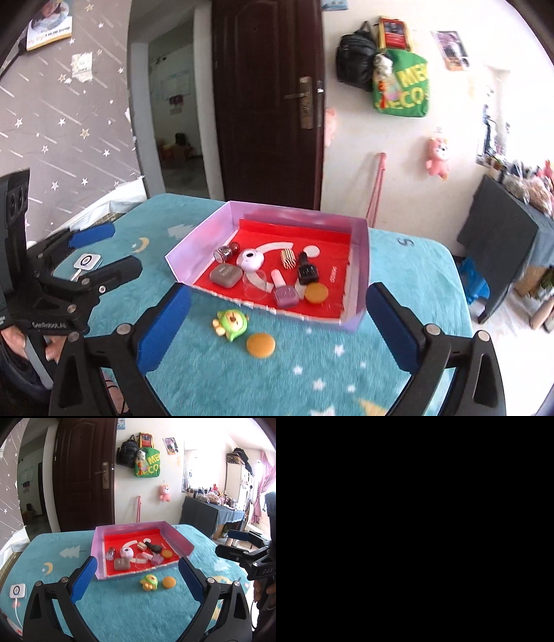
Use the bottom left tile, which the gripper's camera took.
From this photo, how wide is the grey compact case @ (121,563)?
[1] 10.0 cm
[2] 4.8 cm
2
how far apart the grey compact case @ (121,563) and the black bottle @ (154,548)
[1] 13.2 cm
[2] 20.9 cm
[3] 33.1 cm
1
I'm trying to figure out if the gold studded cylinder @ (142,546) or the grey compact case @ (121,563) is closer to the camera. Which?
[1] the grey compact case
[2] the gold studded cylinder
1
